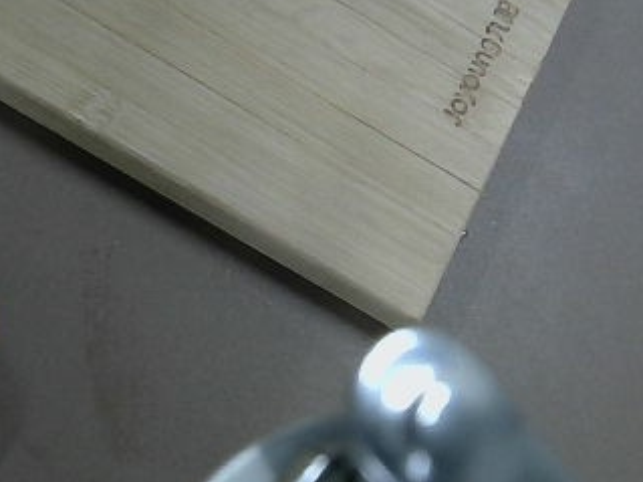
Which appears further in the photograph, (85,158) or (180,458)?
(85,158)

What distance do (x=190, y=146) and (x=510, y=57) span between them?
0.15 metres

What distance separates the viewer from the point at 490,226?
38.8 centimetres

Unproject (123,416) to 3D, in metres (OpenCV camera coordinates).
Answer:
(-0.068, 0.061, 0.320)

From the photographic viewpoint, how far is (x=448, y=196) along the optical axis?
14.47 inches

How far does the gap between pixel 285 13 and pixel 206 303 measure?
0.12 meters

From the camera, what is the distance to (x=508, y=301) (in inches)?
14.91

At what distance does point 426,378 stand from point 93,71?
167 mm

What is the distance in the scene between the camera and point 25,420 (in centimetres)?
31.0

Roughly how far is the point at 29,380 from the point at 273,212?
0.10 meters

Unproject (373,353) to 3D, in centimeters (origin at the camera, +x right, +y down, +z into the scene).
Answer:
(1.9, 4.2, 34.8)

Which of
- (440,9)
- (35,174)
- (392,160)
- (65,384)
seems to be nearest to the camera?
(65,384)

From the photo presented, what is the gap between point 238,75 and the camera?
1.180 ft

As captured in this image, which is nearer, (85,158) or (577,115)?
(85,158)

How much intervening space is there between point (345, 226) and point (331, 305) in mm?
31

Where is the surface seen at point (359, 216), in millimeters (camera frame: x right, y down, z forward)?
(14, -9, 354)

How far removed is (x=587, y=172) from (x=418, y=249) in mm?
102

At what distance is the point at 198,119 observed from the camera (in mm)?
349

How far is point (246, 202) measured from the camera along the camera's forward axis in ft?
1.13

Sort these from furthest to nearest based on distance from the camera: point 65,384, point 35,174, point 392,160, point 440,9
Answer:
point 440,9 → point 392,160 → point 35,174 → point 65,384

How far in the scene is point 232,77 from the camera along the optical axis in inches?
14.12

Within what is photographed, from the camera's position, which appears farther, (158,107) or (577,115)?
(577,115)

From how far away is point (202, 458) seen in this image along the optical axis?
323mm
